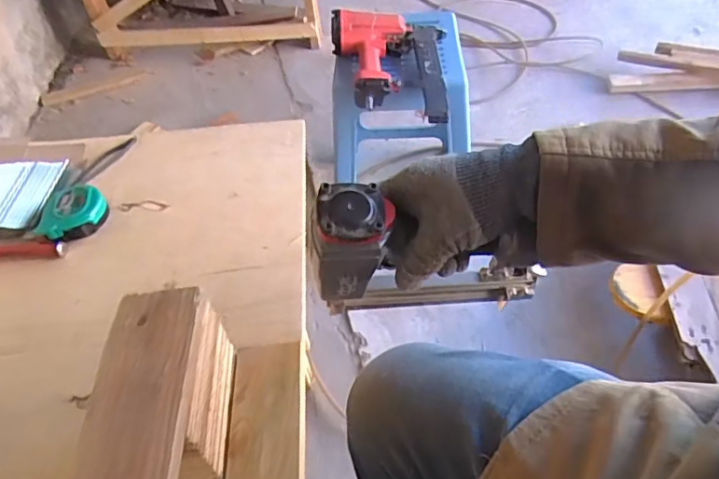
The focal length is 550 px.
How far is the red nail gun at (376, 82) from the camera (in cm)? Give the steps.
Edges: (331, 34), (445, 34)
Actual size ≈ 22.7 cm
Size in pixels = 445 - 331 = 114 px
Depth = focal length * actual size / size in pixels = 550 * 22.7 / 114 = 109.5 cm
